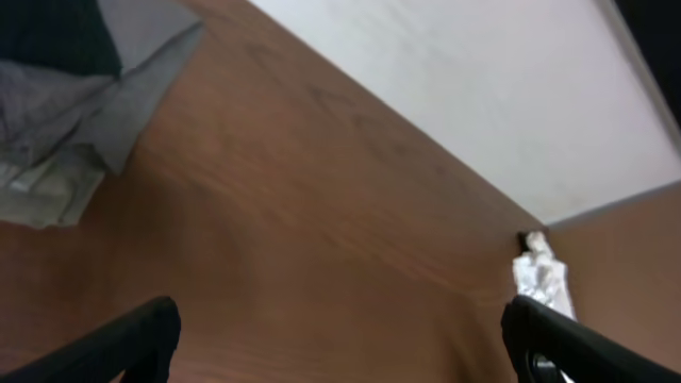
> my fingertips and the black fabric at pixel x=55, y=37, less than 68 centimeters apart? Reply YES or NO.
YES
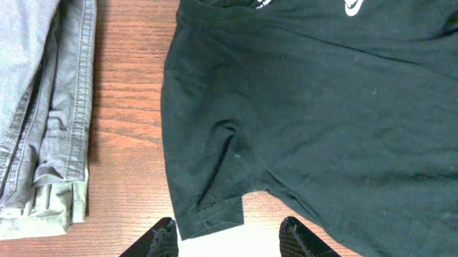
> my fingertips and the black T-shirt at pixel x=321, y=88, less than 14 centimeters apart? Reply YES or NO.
NO
